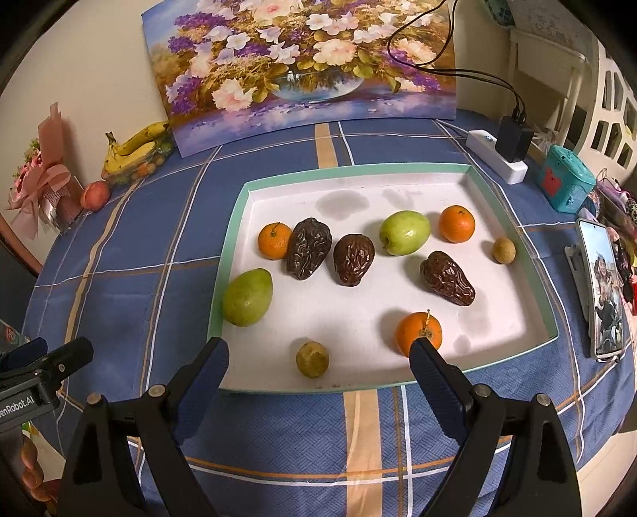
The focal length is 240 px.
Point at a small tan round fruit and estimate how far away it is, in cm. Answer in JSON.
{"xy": [313, 358], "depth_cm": 16.5}
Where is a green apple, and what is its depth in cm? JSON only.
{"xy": [405, 230], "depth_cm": 19.5}
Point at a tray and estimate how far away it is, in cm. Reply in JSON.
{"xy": [509, 320], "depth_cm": 16.9}
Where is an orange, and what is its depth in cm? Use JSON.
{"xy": [456, 223], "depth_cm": 20.0}
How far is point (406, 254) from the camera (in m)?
0.208
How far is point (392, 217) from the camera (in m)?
0.204
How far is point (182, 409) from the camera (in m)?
0.062
